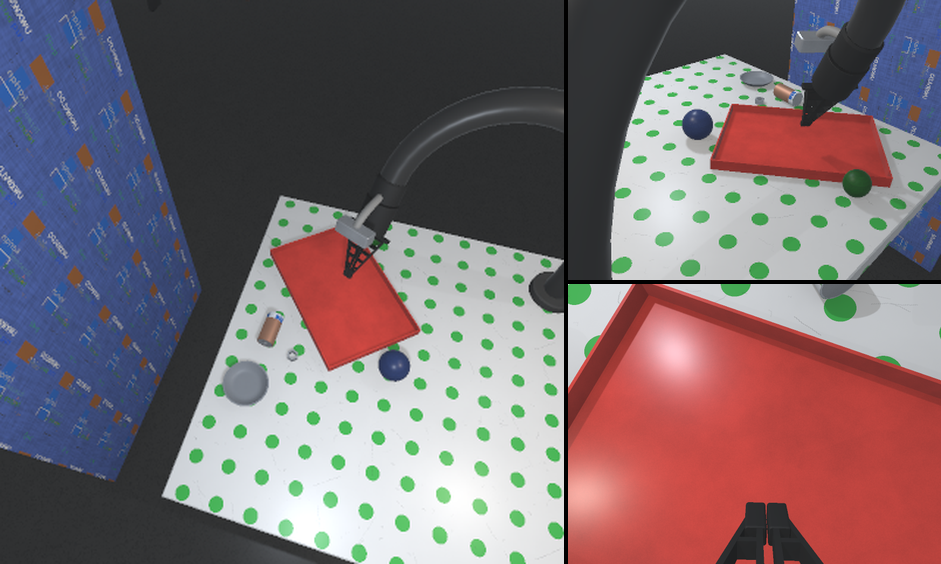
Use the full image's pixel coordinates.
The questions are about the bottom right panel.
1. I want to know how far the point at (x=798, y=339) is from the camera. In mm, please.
The camera is 183 mm from the point at (x=798, y=339).
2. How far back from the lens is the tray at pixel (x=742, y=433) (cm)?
It's about 18.1 cm away.
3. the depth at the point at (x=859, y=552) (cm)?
15.9 cm, roughly.
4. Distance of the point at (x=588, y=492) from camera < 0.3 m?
Yes.
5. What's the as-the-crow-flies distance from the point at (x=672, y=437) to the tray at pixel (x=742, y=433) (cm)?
Around 4.7 cm.
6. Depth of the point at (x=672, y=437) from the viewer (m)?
The point at (x=672, y=437) sits about 0.184 m away.
